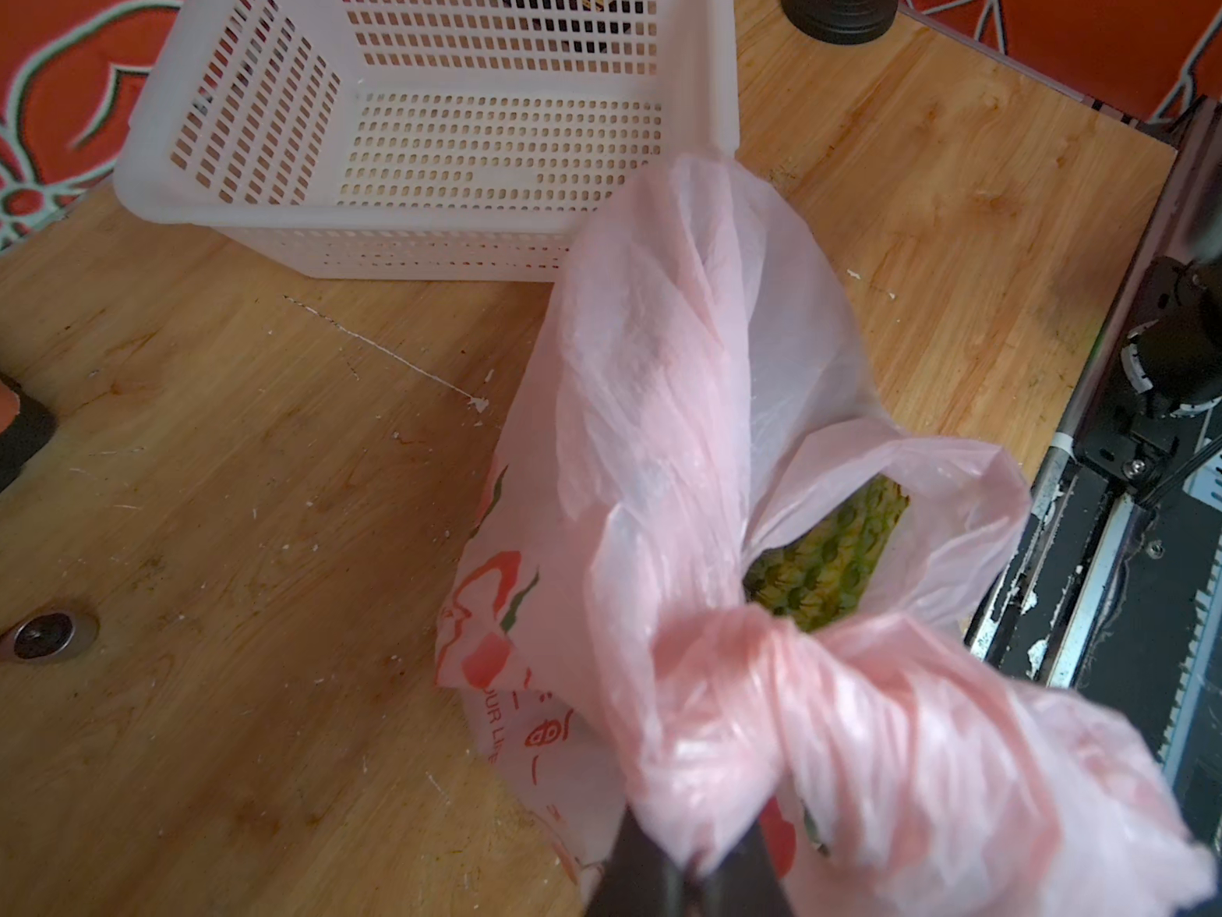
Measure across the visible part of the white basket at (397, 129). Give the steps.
Actual span ≈ 35.1 cm
Edge pixels: (131, 130), (737, 130)
Span in pixels = 737 − 131 = 606 px
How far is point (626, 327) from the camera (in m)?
0.132
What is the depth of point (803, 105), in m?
0.475
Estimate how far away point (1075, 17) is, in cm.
51.5
